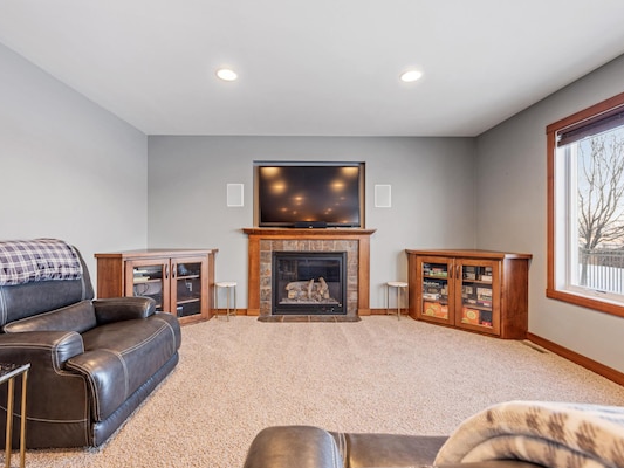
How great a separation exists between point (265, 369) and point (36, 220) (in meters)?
2.25

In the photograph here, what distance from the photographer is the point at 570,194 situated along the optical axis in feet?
9.32

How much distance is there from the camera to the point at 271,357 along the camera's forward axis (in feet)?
8.77

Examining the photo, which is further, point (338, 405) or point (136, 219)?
point (136, 219)

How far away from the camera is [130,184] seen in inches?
144

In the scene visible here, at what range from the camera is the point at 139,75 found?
244 cm

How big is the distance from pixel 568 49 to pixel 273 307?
378 centimetres

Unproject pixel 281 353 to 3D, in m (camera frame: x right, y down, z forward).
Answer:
(-0.29, 1.11, 2.75)

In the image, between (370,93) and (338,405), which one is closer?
(338,405)

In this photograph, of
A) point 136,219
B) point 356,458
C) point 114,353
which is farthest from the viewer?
point 136,219

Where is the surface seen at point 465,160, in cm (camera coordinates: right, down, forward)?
(212, -102, 414)

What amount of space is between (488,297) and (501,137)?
1933mm

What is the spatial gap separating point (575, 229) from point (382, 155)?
223cm

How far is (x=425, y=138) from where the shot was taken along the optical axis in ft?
13.6

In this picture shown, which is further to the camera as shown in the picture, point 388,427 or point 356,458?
point 388,427

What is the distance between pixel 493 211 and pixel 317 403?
321 cm

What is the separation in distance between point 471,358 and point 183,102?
3.72m

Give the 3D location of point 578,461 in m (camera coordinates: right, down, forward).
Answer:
(0.31, 0.26, 0.36)

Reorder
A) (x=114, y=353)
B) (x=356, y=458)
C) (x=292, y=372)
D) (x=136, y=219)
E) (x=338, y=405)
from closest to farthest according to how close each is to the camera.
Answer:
1. (x=356, y=458)
2. (x=114, y=353)
3. (x=338, y=405)
4. (x=292, y=372)
5. (x=136, y=219)

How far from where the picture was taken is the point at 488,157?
12.7 feet

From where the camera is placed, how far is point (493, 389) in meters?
2.21

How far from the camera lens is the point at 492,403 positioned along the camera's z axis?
81.3 inches

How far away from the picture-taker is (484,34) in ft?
6.50
